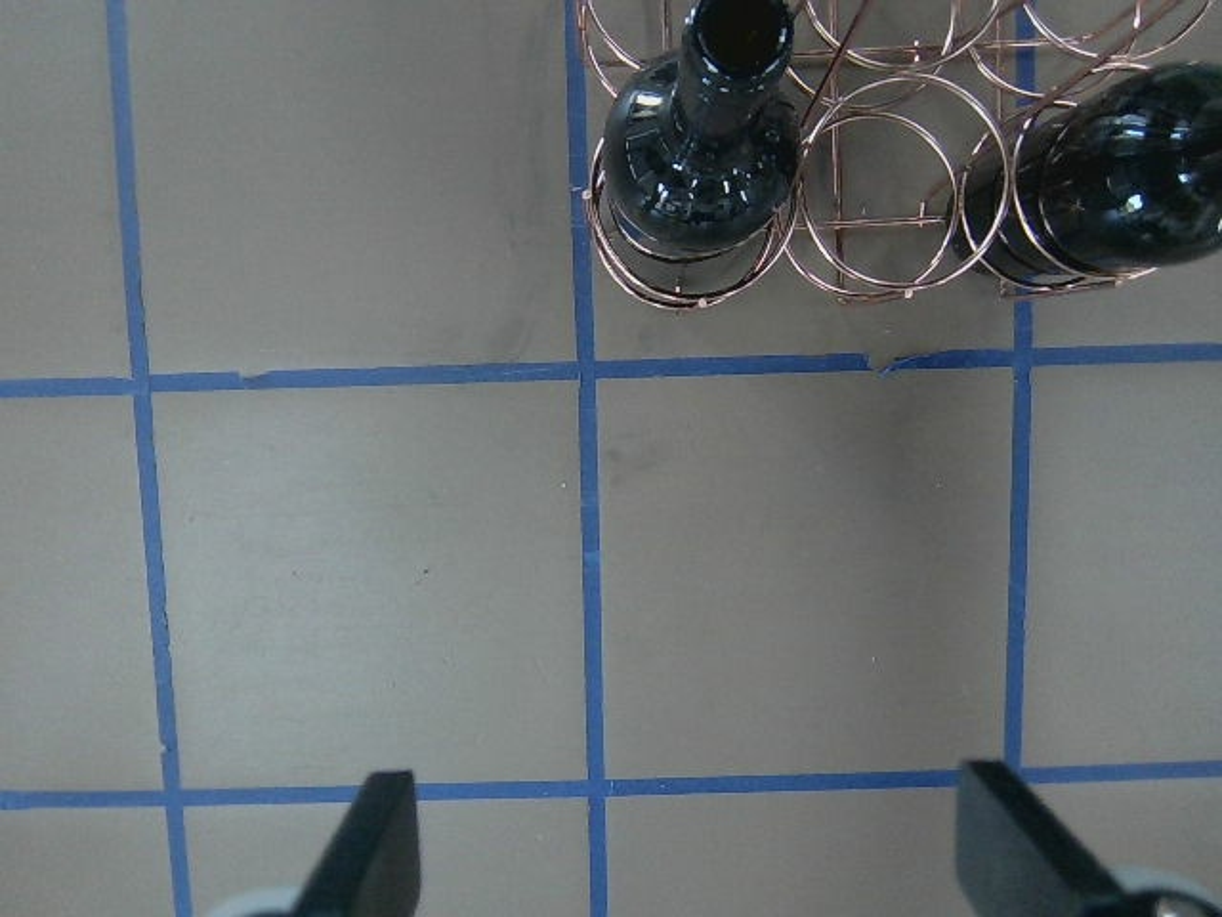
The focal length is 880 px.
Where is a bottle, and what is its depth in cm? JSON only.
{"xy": [701, 128], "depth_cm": 26.8}
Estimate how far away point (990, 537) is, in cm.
49.0
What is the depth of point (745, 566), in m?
0.493
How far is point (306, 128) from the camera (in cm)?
46.9
